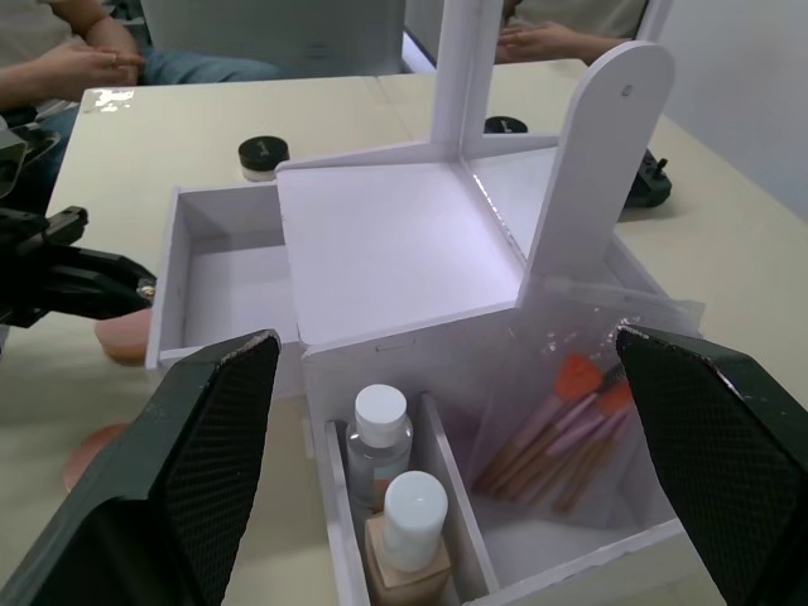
Width of the cap near (417, 504) please. Use a full sentence. -> From the image, the width of the cap near (417, 504) is estimated at 2.2 cm.
From the cap near (417, 504), how far is the bottle near (380, 434)? Use a full sentence. -> The vector from the cap near (417, 504) to the bottle near (380, 434) has a length of 3.9 cm.
